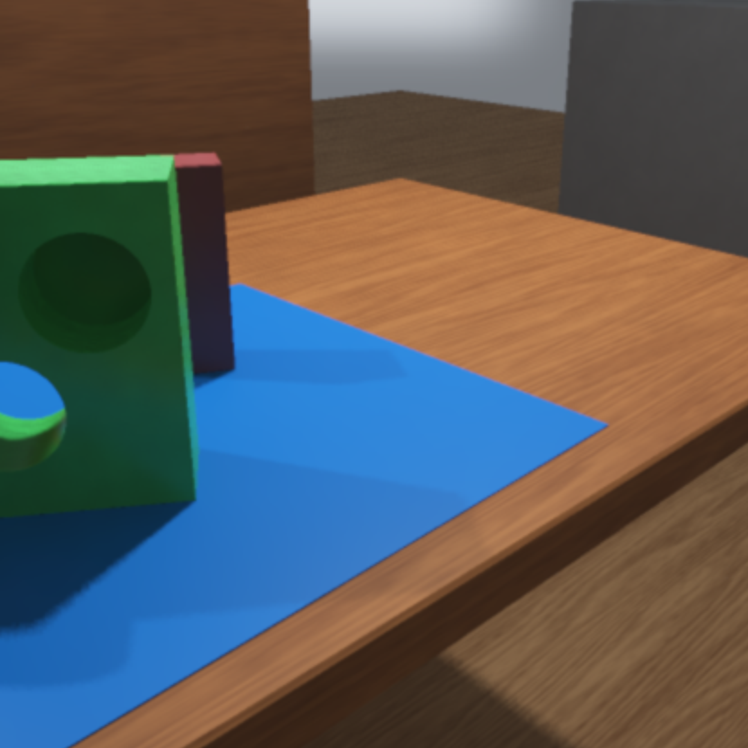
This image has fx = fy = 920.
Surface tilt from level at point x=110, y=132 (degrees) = 90
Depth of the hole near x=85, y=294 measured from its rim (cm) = 3
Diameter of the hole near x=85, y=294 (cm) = 5
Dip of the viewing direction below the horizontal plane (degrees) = 24
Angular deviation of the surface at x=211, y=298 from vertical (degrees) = 0
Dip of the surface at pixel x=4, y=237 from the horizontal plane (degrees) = 90
